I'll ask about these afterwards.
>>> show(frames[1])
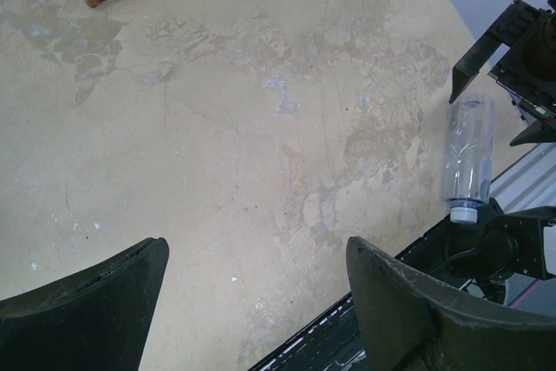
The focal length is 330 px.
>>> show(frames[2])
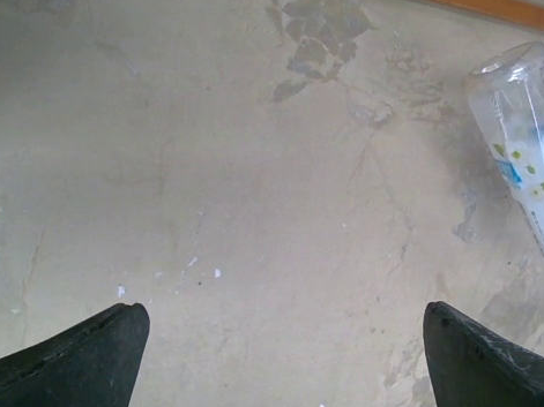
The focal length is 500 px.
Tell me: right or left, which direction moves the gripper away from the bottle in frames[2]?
Left

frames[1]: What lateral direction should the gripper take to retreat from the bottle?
Left

